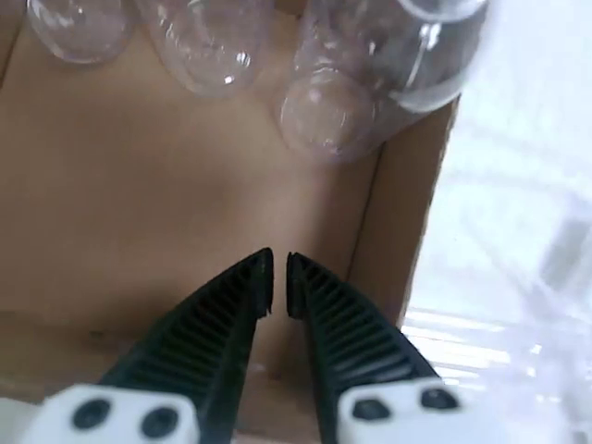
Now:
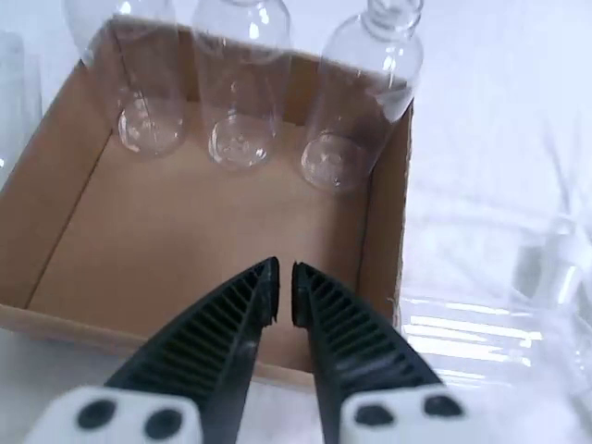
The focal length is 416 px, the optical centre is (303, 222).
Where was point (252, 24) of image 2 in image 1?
out of view
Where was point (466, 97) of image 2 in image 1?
out of view
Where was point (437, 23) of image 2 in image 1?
out of view
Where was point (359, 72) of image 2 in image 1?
out of view
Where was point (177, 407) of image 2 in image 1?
on the gripper
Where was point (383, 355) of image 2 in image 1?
on the gripper
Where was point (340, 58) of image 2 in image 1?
out of view
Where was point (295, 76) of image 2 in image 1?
out of view
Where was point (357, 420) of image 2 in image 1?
on the gripper
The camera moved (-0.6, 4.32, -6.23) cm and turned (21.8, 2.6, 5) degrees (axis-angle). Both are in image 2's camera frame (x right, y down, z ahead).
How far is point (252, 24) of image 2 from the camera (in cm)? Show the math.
Same point in image 1: out of view, so can't triangulate
Depth ~ 16.6 cm
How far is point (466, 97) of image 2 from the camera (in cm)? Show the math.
Same point in image 1: out of view, so can't triangulate
Depth ~ 30.6 cm
